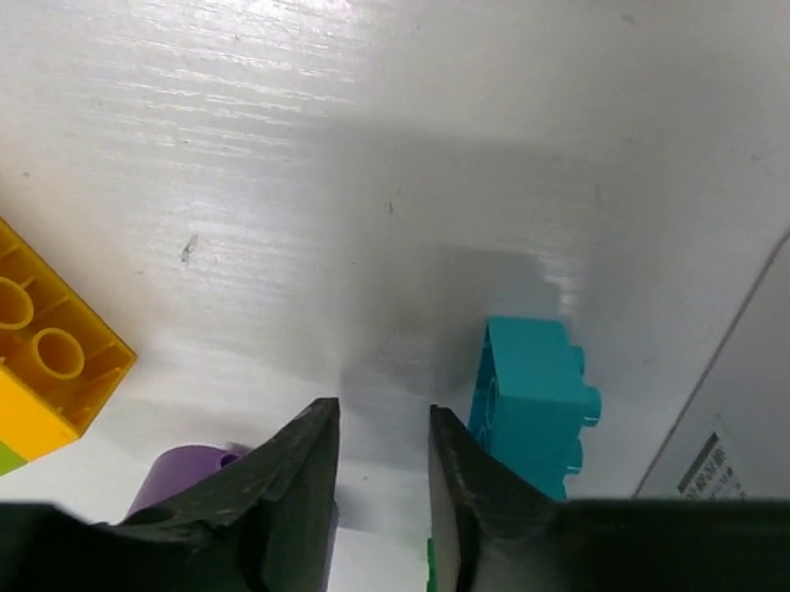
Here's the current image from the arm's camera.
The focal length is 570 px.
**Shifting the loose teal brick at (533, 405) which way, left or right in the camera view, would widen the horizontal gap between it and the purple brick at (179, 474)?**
right

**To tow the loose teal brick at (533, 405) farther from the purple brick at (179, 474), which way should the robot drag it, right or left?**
right

